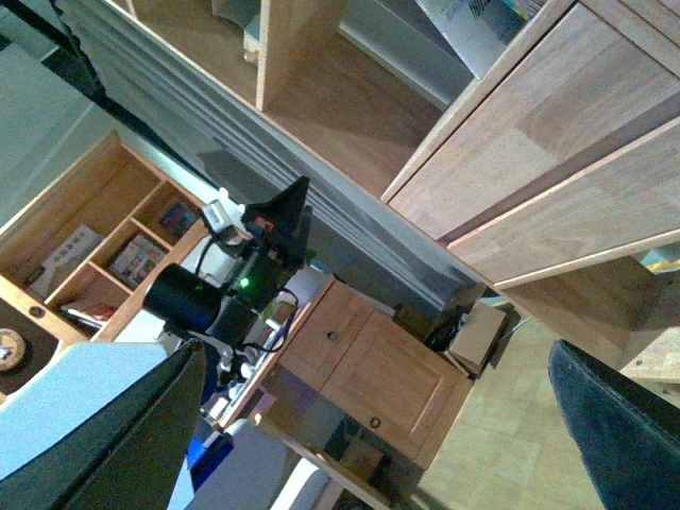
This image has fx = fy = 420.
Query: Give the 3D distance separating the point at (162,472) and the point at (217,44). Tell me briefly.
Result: Best guess: 1.00 m.
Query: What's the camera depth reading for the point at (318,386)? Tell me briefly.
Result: About 1.54 m.
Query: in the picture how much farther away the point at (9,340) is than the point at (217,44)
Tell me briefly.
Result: 0.70 m farther.
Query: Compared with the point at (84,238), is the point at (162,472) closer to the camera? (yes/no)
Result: yes
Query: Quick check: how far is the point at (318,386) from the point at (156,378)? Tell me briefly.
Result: About 1.52 m, straight-line.
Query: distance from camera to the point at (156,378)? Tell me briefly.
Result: Around 0.08 m.
